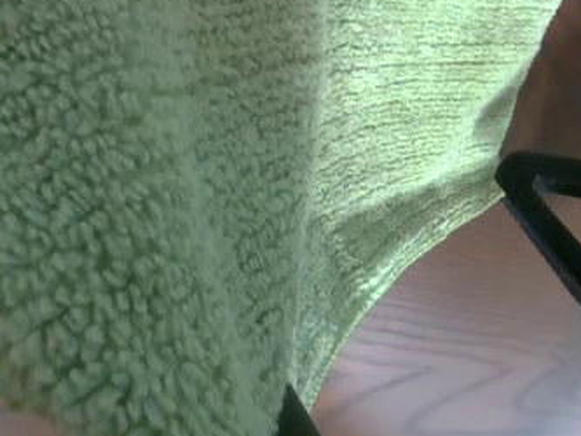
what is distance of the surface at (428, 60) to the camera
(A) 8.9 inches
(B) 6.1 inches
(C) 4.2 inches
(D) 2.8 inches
A
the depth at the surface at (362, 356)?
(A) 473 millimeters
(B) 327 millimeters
B
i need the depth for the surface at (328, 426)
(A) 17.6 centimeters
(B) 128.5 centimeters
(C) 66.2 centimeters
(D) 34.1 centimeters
D
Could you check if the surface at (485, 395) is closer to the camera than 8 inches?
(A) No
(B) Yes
A
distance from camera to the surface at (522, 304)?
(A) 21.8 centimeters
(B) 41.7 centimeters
B
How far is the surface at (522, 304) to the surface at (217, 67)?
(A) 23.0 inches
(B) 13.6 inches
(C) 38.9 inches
B
